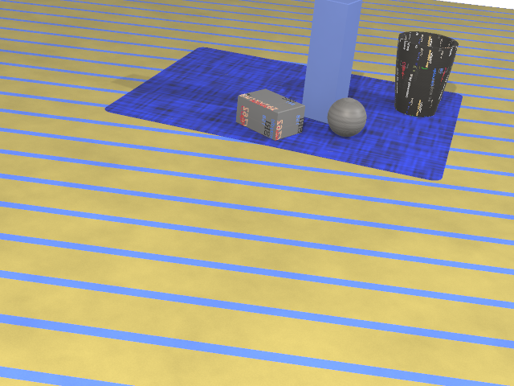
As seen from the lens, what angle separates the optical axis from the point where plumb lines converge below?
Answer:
63°.
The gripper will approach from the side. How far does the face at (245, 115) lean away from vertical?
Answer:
0°.
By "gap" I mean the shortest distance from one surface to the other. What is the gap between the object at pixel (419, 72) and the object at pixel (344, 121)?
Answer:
9.3 cm.
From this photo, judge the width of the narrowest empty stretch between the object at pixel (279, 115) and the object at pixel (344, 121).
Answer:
2.6 cm.
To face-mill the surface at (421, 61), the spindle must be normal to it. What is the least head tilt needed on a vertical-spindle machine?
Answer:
85°.
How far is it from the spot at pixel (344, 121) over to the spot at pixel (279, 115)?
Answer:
7.2 cm.
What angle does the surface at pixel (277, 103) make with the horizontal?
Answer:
0°.
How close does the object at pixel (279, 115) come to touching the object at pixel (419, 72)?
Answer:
15.1 cm.
